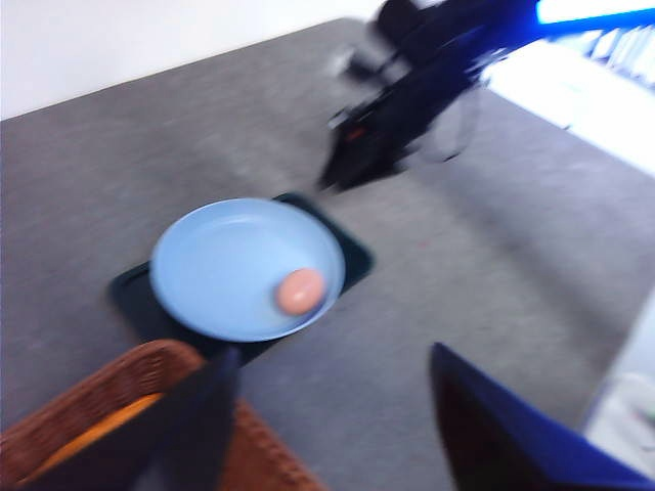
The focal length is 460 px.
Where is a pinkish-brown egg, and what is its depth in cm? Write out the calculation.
Location: (301, 291)
Edges: (282, 309), (319, 273)
Size in pixels = sqrt((319 - 282)^2 + (309 - 273)^2) = 52 px
Actual size ≈ 5.4 cm
Depth = focal length * actual size / size in pixels = 460 * 5.4 / 52 = 47.8 cm
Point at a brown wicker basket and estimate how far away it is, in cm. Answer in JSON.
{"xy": [260, 464], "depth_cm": 36.3}
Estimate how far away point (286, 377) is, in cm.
46.6
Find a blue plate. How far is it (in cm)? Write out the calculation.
Location: (221, 260)
Edges: (150, 270), (344, 270)
Size in pixels = 344 - 150 = 194 px
Actual size ≈ 20.9 cm
Depth = focal length * actual size / size in pixels = 460 * 20.9 / 194 = 49.6 cm
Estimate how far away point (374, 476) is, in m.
0.415
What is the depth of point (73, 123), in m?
0.679
